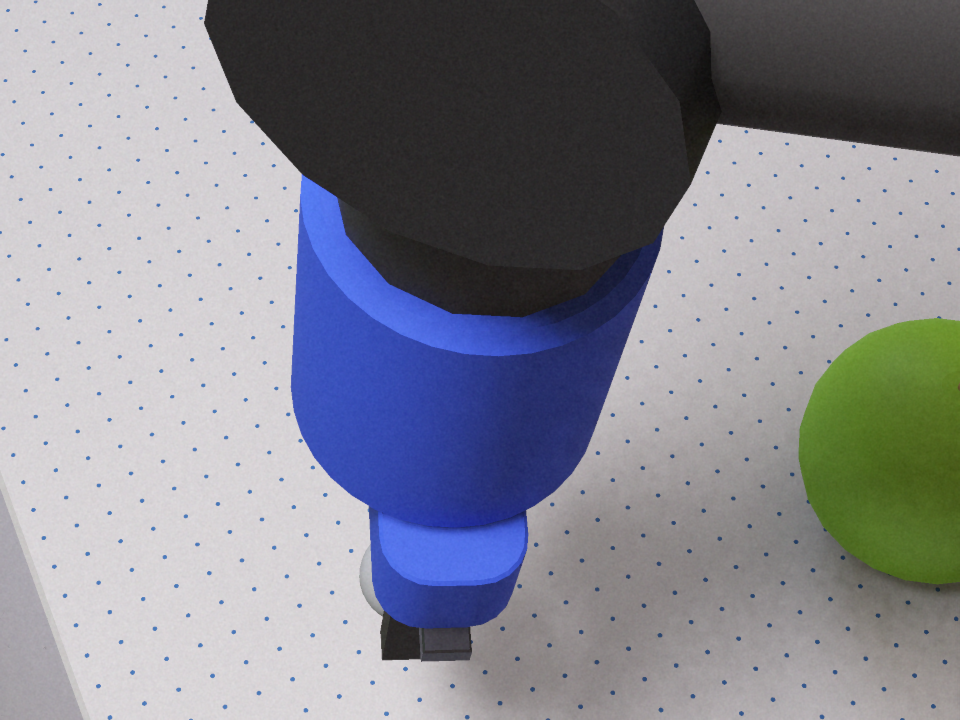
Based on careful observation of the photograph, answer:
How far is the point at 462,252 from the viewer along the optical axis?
10.97 inches

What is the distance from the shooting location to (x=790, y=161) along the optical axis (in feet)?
2.243

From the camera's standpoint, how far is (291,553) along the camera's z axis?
597 mm

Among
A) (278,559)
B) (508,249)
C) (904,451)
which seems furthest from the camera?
(278,559)

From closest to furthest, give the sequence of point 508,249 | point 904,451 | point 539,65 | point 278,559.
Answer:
point 539,65
point 508,249
point 904,451
point 278,559

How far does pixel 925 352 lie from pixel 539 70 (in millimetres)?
342

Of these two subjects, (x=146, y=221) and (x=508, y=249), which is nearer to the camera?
(x=508, y=249)

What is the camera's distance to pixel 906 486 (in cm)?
54.2

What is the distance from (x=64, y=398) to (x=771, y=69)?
1.406ft

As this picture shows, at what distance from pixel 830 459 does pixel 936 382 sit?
39mm

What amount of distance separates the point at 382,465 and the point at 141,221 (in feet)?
1.073

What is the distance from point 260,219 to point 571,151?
427 millimetres

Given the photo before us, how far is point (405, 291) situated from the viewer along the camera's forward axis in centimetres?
31.8

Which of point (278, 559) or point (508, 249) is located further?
point (278, 559)

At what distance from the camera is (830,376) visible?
1.875 feet

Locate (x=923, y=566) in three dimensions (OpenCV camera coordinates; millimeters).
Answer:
(132, 61, 556)

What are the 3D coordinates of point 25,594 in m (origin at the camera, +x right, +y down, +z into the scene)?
(-0.356, 0.184, 1.465)

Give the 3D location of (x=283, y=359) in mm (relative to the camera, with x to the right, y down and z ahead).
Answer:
(-67, 0, 635)

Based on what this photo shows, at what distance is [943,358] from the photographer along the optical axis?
553 mm

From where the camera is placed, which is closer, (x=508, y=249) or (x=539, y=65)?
(x=539, y=65)

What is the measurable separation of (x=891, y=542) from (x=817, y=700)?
0.190 feet

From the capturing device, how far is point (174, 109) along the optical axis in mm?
691

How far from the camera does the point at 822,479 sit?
0.563m
